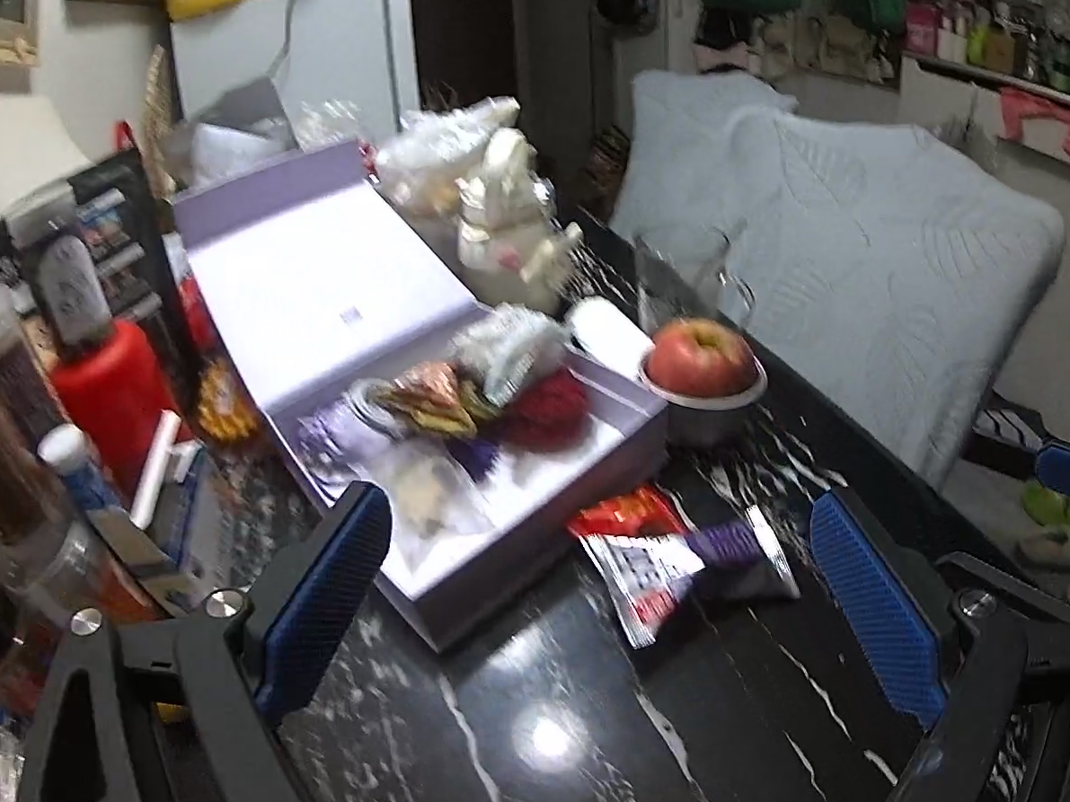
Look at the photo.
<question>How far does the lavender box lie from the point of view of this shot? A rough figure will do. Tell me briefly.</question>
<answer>Close to 46 centimeters.</answer>
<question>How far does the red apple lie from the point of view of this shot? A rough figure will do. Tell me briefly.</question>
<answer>Close to 38 centimeters.</answer>
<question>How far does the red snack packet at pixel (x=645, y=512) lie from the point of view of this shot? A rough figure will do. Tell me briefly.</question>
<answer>Close to 32 centimeters.</answer>
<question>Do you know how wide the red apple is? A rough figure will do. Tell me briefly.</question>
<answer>Something like 8 centimeters.</answer>
